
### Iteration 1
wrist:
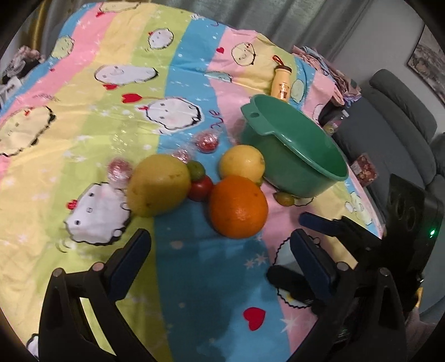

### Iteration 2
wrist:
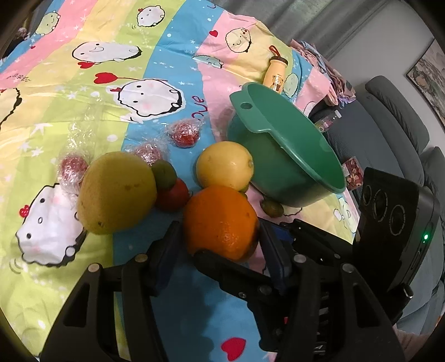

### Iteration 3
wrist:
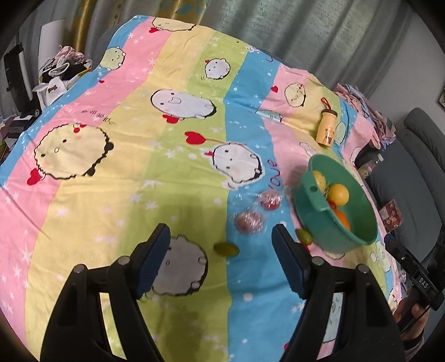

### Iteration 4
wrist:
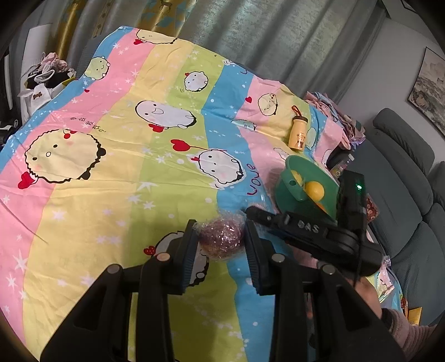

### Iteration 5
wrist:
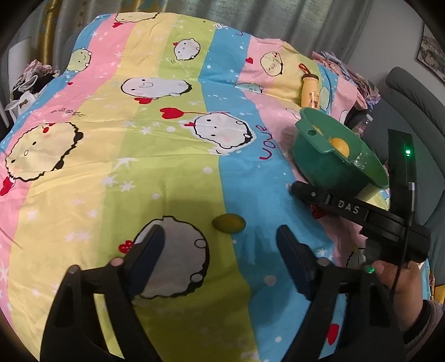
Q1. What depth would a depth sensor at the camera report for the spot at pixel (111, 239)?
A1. 114 millimetres.

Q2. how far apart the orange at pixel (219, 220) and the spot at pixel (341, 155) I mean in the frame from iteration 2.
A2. 795 millimetres.

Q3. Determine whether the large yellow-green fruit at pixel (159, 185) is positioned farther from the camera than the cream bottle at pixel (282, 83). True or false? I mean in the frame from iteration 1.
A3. False.

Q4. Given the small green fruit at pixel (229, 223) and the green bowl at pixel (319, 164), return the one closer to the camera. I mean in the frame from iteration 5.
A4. The small green fruit.

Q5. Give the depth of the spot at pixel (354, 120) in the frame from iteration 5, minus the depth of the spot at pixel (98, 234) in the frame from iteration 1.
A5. 534 millimetres.

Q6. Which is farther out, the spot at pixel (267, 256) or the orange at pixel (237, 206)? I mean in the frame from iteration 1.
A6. The spot at pixel (267, 256).

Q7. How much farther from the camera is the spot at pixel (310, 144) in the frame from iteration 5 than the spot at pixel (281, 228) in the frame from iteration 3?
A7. 80 millimetres.

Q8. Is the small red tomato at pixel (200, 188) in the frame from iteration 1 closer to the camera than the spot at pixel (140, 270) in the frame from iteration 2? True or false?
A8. False.

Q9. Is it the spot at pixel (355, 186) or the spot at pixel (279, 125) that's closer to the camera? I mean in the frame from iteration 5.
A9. The spot at pixel (355, 186).

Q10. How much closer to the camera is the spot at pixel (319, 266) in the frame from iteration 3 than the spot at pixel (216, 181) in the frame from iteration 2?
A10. 85 millimetres.

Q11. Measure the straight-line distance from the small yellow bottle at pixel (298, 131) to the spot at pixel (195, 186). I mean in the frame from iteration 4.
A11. 523 millimetres.

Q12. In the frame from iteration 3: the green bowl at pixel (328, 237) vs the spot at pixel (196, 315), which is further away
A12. The green bowl at pixel (328, 237).

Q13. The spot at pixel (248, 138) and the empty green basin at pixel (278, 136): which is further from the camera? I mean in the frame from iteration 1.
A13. The spot at pixel (248, 138).

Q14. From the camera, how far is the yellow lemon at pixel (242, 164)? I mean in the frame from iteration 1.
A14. 189 millimetres.

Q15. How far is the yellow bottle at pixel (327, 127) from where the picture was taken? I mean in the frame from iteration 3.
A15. 508 millimetres.

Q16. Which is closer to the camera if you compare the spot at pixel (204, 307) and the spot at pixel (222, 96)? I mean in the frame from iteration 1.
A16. The spot at pixel (204, 307).

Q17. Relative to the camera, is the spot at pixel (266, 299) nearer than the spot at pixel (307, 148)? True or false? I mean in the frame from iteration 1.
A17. True.

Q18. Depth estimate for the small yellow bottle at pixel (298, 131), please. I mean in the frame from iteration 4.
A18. 606 millimetres.

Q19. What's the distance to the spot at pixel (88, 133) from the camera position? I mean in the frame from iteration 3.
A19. 217 millimetres.

